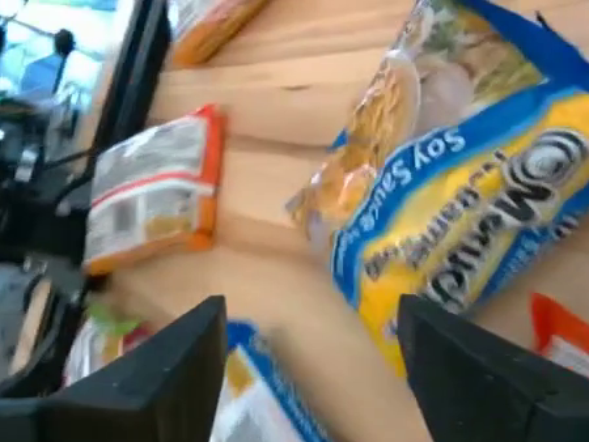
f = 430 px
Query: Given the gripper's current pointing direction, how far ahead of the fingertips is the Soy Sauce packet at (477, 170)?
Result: 0.051 metres
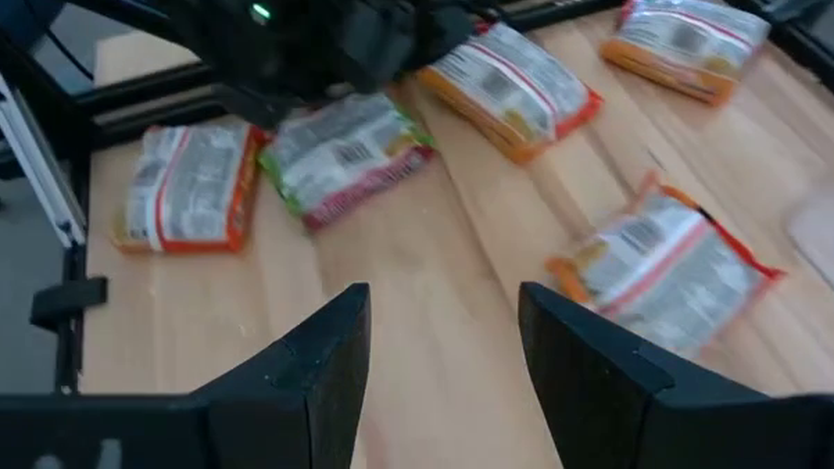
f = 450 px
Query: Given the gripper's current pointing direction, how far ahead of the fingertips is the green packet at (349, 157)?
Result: 0.286 metres
